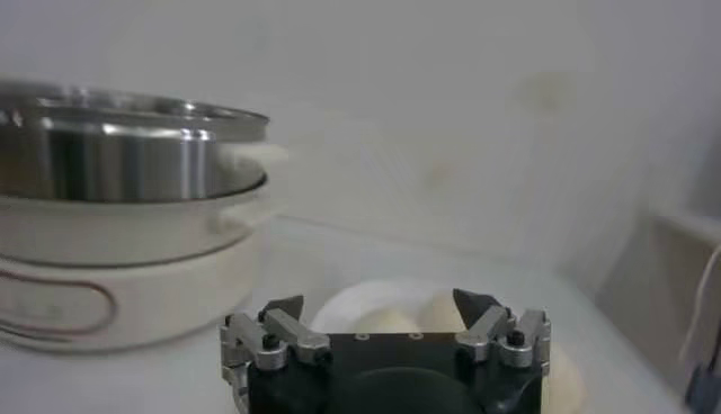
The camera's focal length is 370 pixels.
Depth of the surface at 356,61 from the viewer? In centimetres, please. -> 67.8 cm
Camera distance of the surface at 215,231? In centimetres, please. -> 32.0 cm
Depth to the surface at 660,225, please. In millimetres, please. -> 646 mm
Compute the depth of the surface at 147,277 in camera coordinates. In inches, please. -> 11.2 in
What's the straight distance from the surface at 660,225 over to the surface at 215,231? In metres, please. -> 0.728 m
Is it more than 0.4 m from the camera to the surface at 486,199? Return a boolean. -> true
